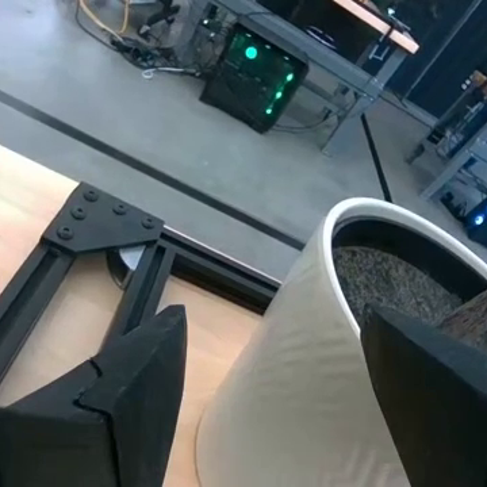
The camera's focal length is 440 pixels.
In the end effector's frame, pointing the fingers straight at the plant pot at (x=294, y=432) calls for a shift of 1.0 cm right and 5.4 cm down.
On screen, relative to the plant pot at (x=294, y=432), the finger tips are higher.
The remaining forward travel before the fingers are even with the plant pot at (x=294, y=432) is 2.2 cm.
